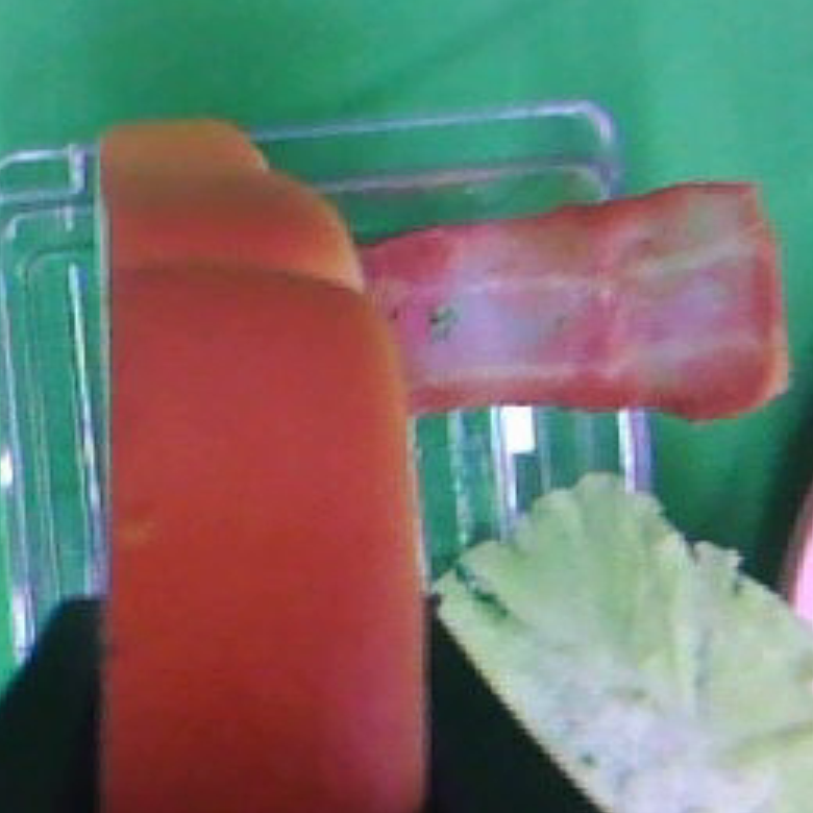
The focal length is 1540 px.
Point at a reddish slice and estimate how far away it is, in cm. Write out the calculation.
Location: (636, 298)
Edge pixels: (561, 206), (596, 406)
Size in pixels = √((596 − 561)² + (406 − 206)²) = 203 px
Actual size ≈ 4.4 cm
Distance = focal length × actual size ÷ size in pixels = 1540 × 4.4 ÷ 203 = 33.4 cm
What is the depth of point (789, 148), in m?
0.375
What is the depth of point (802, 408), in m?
0.375
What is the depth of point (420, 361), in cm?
36.2
